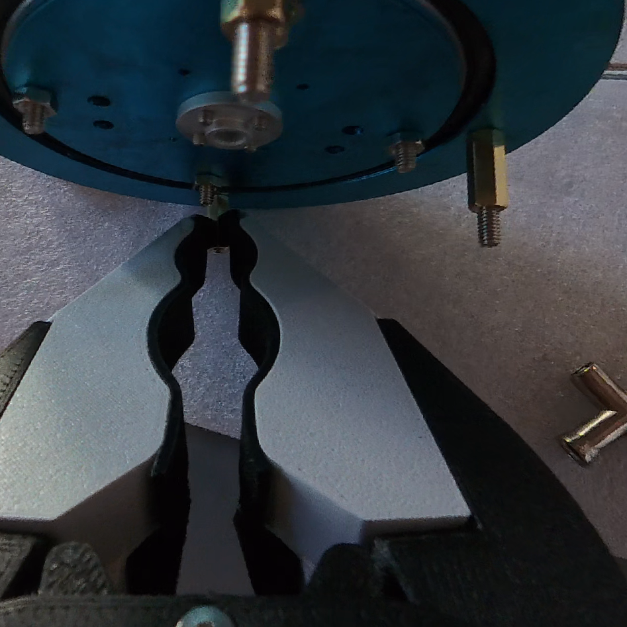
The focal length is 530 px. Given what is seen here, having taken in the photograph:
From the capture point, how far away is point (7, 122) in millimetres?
89

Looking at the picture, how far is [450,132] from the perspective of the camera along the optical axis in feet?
0.329

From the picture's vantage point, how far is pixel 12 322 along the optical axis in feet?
0.483

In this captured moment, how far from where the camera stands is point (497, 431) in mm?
82

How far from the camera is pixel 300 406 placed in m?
0.081

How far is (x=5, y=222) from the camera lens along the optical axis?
15.1cm

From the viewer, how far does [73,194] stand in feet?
0.504
